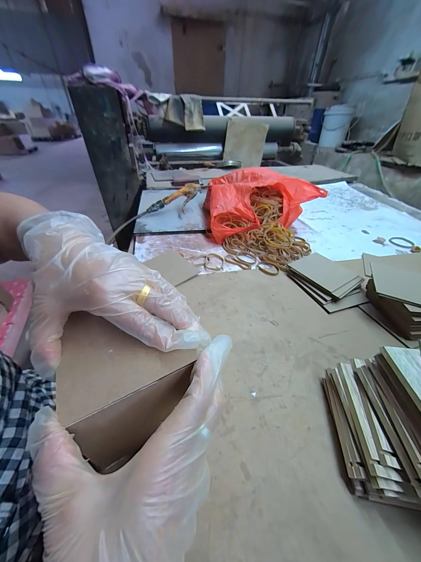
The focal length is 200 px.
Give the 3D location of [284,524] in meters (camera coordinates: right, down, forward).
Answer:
(0.063, 0.208, 0.173)

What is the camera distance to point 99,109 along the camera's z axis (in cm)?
91.8

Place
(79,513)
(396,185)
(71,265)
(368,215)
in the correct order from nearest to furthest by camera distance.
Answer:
(79,513) < (71,265) < (368,215) < (396,185)

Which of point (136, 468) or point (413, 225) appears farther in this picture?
point (413, 225)

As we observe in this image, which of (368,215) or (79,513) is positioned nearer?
(79,513)

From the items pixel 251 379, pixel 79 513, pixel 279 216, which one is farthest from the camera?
pixel 279 216

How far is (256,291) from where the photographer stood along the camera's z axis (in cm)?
41.1

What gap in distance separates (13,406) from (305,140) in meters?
1.911

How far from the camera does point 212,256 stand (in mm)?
502

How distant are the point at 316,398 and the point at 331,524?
0.350ft

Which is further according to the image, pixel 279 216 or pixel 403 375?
pixel 279 216

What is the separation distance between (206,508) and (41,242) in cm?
27.5

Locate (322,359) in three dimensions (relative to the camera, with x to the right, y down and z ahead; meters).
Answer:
(0.166, 0.116, 0.300)

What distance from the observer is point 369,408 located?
0.711 ft

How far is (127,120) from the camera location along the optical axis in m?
1.079

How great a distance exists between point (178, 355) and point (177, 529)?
9.6 cm

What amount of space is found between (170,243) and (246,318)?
310mm

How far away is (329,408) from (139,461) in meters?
0.234

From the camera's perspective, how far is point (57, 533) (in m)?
0.096

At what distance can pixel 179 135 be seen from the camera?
120.1 centimetres

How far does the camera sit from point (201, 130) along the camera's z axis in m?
1.196

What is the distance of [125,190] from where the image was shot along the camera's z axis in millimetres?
1175

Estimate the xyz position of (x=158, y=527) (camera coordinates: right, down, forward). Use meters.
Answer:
(-0.026, 0.124, 0.102)
